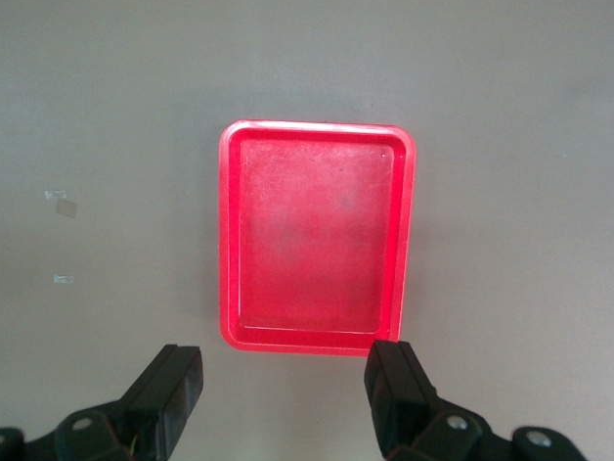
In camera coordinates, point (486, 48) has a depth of 50 cm.
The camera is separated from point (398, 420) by 12 cm.
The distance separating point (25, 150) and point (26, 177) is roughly 4 cm.
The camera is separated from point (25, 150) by 55 cm.
